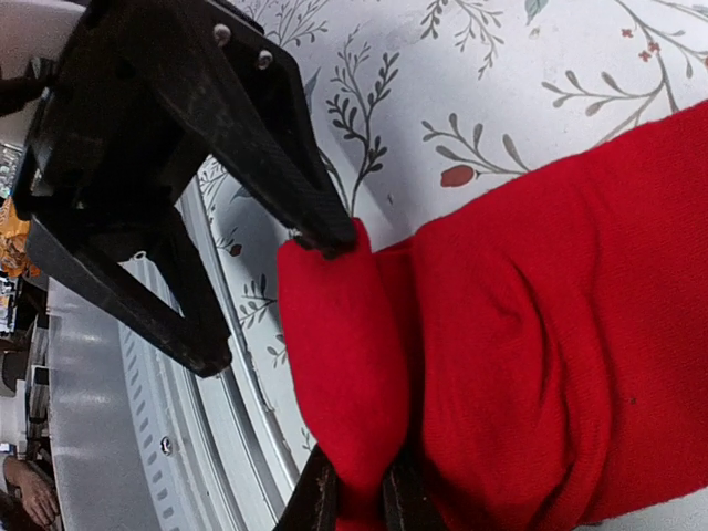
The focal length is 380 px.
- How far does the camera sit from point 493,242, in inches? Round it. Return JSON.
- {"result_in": 3}
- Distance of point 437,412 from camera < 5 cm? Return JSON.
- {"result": false}
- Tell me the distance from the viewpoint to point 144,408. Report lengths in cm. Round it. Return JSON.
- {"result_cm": 19}
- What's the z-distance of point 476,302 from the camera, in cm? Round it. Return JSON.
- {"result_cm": 8}
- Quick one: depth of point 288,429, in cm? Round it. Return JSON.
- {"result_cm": 12}
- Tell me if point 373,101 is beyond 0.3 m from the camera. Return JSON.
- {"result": false}
